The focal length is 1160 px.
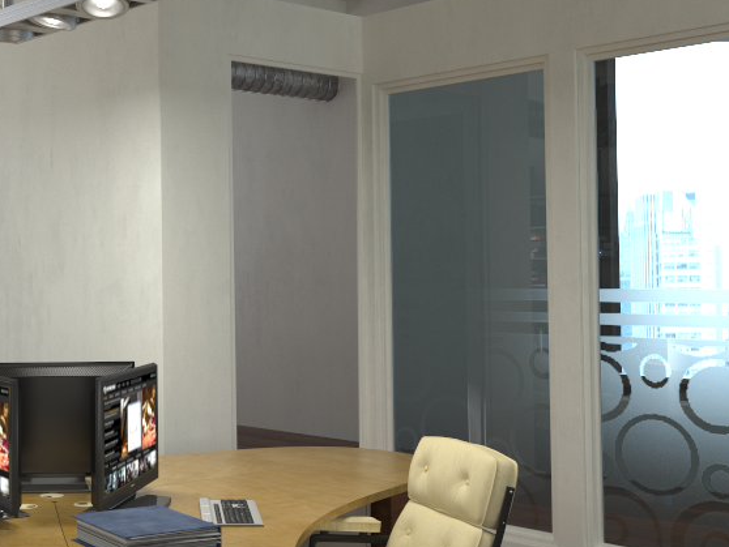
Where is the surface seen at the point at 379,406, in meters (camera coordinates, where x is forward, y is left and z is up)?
(7.93, -0.08, -0.89)

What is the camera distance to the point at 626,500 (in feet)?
22.6

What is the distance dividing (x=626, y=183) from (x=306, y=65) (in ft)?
6.87

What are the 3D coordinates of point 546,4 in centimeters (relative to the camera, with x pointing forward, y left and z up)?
(708, -103, 157)

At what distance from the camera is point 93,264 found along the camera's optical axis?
23.1 feet

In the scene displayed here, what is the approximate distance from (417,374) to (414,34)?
2.20 metres

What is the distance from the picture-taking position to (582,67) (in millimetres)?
6964

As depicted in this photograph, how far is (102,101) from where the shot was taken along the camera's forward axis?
22.9 ft

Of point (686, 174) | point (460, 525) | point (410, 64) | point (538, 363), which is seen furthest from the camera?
point (410, 64)

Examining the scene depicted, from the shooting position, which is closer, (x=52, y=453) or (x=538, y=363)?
(x=52, y=453)

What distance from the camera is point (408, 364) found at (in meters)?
7.85

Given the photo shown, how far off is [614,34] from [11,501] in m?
4.34

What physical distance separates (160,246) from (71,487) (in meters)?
2.04

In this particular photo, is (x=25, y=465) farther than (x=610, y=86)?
No

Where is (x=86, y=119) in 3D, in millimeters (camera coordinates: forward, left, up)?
(7082, 1721, 968)

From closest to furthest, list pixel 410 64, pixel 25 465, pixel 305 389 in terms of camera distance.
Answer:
pixel 25 465
pixel 410 64
pixel 305 389

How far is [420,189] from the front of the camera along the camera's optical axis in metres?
7.77

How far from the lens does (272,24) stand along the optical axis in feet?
24.0

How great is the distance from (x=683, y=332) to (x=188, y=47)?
3.14 meters

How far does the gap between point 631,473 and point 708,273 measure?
1.18 m

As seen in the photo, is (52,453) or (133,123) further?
(133,123)

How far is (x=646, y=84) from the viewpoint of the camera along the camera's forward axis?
6.78 metres

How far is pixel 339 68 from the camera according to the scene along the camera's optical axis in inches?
307
